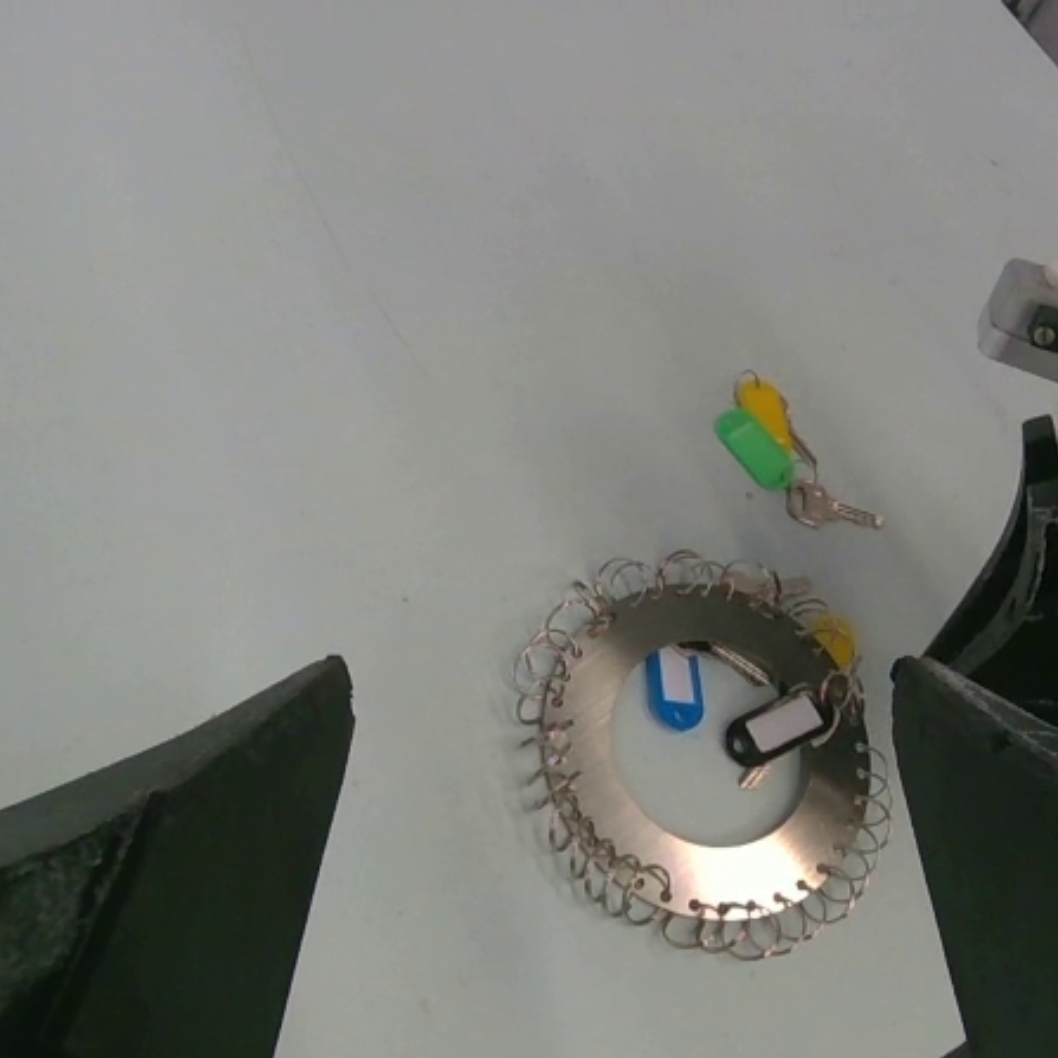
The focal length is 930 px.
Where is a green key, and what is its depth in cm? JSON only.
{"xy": [751, 443], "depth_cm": 45.4}
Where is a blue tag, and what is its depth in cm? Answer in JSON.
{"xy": [678, 704], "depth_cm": 37.3}
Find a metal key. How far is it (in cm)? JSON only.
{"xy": [815, 507], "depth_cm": 45.1}
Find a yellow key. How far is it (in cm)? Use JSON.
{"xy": [836, 633], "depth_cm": 41.5}
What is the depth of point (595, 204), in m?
0.51
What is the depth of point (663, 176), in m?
0.54
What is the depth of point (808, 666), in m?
0.40
